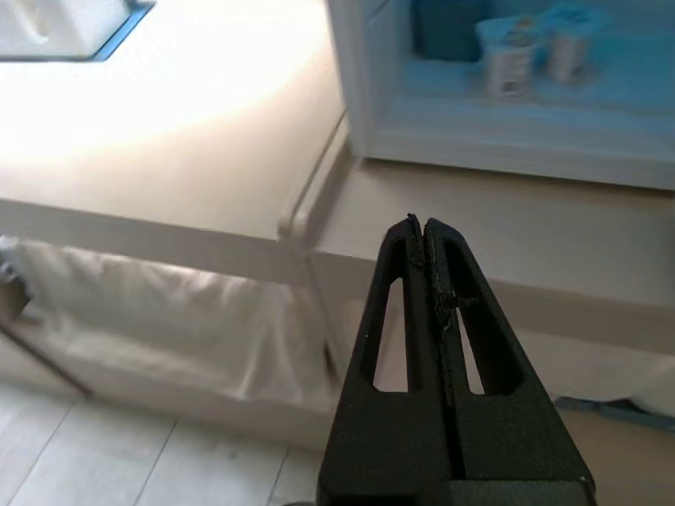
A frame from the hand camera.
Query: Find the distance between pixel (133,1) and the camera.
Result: 92.4 centimeters
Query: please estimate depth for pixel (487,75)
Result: 55.4 centimeters
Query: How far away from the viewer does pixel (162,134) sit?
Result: 70.1 centimeters
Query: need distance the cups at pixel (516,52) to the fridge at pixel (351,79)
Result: 17.4 centimeters
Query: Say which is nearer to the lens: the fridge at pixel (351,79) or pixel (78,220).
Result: the fridge at pixel (351,79)
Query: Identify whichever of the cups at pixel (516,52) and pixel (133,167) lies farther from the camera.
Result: pixel (133,167)
